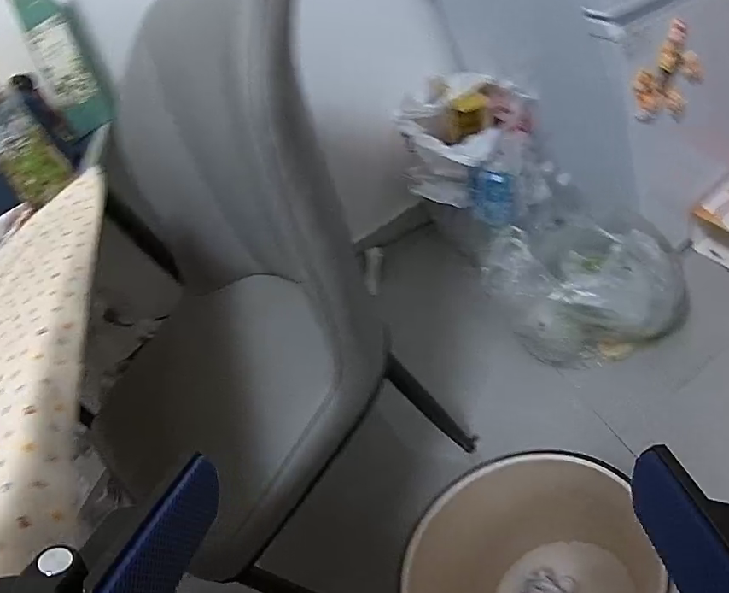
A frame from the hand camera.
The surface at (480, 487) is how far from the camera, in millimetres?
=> 478 millimetres
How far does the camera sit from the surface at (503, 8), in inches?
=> 34 inches
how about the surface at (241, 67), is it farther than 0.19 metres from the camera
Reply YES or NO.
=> YES
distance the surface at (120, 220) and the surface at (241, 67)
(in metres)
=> 0.71 metres
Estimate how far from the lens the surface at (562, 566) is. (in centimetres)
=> 55 centimetres
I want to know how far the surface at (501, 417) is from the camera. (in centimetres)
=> 96 centimetres
